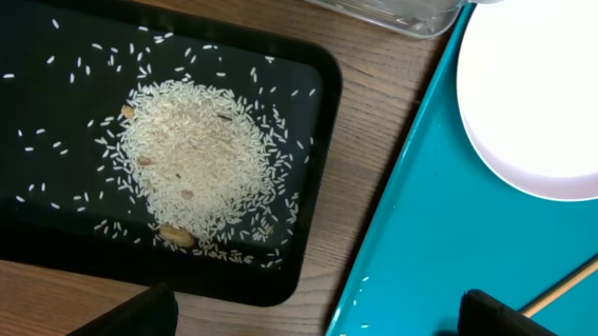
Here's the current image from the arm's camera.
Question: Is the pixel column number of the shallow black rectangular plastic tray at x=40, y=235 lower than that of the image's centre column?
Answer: yes

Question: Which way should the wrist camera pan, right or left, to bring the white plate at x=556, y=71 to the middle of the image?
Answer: right

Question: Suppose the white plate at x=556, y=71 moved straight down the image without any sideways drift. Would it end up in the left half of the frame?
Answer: no

